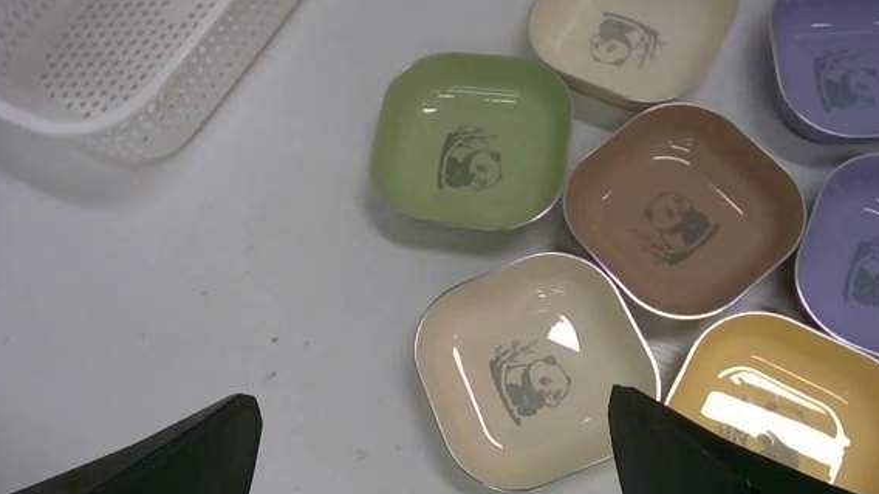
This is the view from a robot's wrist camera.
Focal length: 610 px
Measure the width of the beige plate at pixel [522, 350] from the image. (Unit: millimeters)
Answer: 146 mm
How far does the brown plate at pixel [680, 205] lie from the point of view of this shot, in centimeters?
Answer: 45 cm
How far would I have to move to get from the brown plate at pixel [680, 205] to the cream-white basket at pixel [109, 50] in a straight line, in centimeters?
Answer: 50 cm
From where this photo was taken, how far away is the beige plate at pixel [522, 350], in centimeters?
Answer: 43 cm
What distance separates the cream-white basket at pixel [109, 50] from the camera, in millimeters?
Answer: 536 mm
